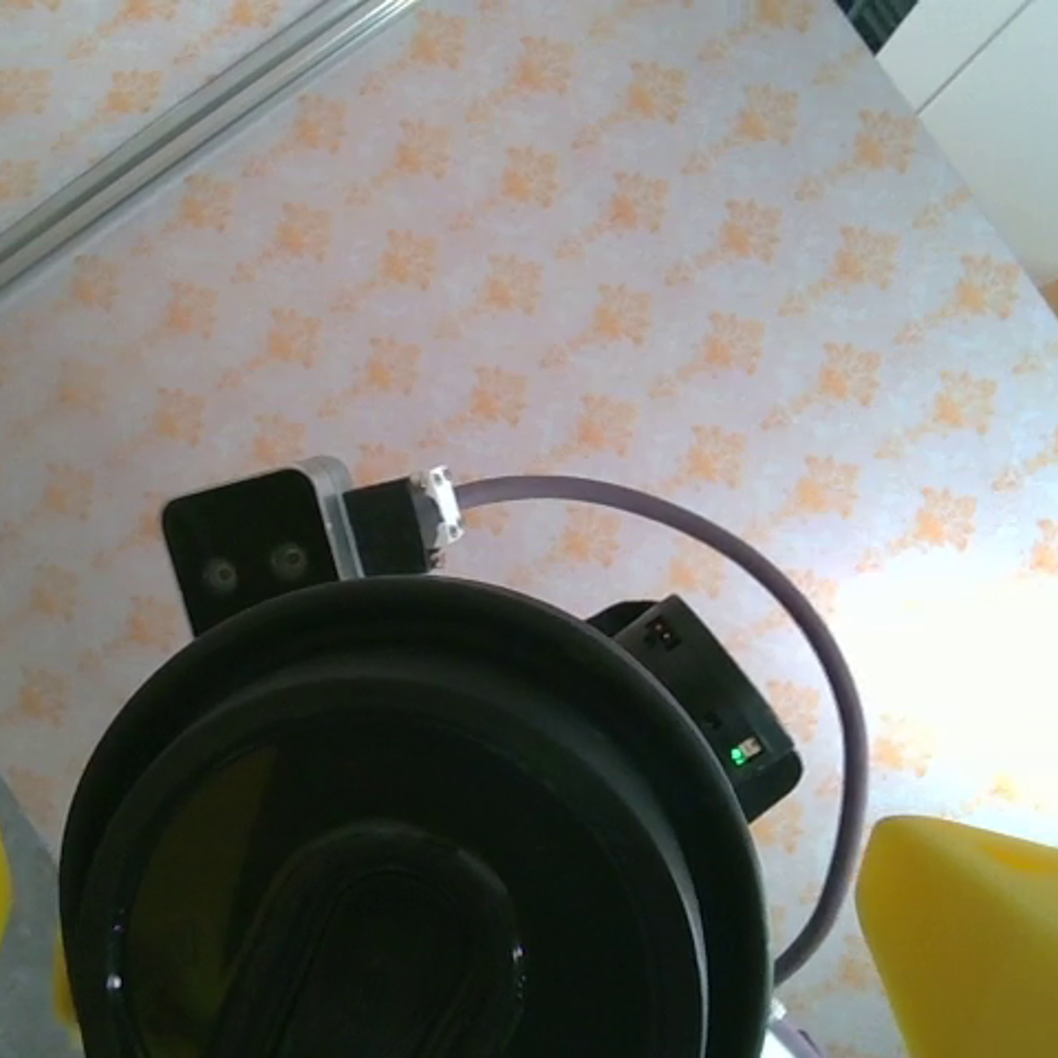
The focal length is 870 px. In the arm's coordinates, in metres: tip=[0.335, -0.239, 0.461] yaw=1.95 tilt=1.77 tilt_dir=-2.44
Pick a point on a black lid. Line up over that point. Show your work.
Black lid: pixel (402, 816)
Spot straight below the gripper: (430, 852)
Gap right in the picture ≈ -0.006 m
Gap up in the picture ≈ -0.005 m (measured parallel to the ground, though from here the point appears above the landing spot)
Picture right, in the arm's axes = (cos(yaw), sin(yaw)) = (cos(1.95), sin(1.95)) = (-0.370, 0.929)
Picture up, in the arm's axes = (-sin(yaw), cos(yaw)) = (-0.929, -0.370)
Move = gap right × picture right + gap up × picture up = -0.006 × (-0.370, 0.929) + (-0.005) × (-0.929, -0.370) = (0.007, -0.004) m
New position = tip + move = (0.335, -0.239) + (0.007, -0.004) = (0.342, -0.243) m
Distance to move = √(0.007² + (-0.004)²) = 0.008 m
Lined up to begin with (within 0.02 m)? 0.008 < 0.02, so yes
